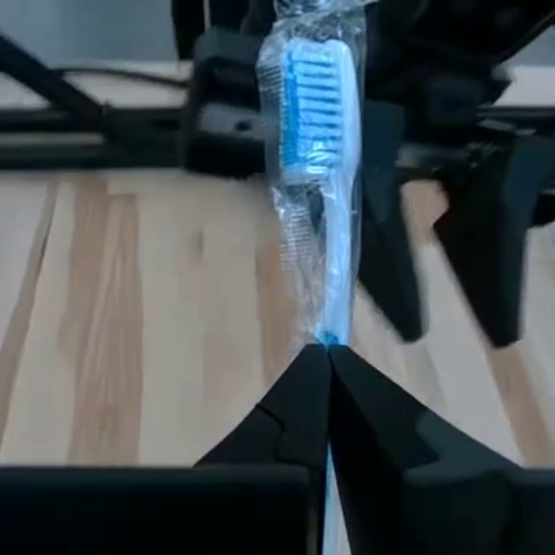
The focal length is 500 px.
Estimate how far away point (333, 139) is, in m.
0.118
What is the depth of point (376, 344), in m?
0.393
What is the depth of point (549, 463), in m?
0.347
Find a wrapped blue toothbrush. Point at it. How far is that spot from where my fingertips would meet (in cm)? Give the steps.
Where the fingertips would meet: at (328, 364), depth ~ 10.9 cm
Wrapped blue toothbrush: at (315, 139), depth ~ 11.8 cm
Forward = object depth - fingertip depth = 11.8 - 10.9 = 0.9 cm
Right of the fingertips ~ -0.2 cm
Down from the fingertips ~ -5.1 cm
Straight-line distance = sqrt(forward**2 + right**2 + down**2) = sqrt(0.9**2 + (-0.2)**2 + (-5.1)**2) = 5.2 cm
